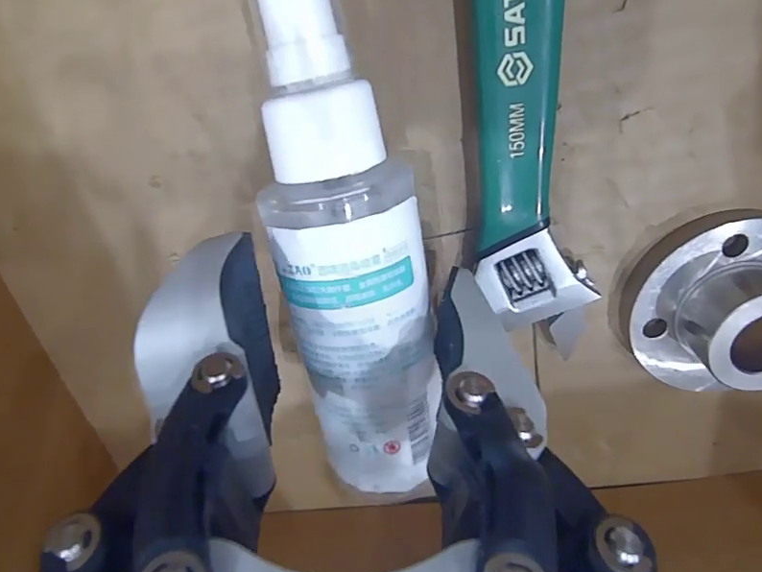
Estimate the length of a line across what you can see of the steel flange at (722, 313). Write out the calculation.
Actual size ≈ 4.7 cm
Edges: (721, 388), (724, 209)
Size in pixels = √((724 − 721)² + (388 − 209)²) = 179 px
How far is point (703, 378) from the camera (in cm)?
13.3
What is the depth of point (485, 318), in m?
0.113
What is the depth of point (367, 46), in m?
0.114
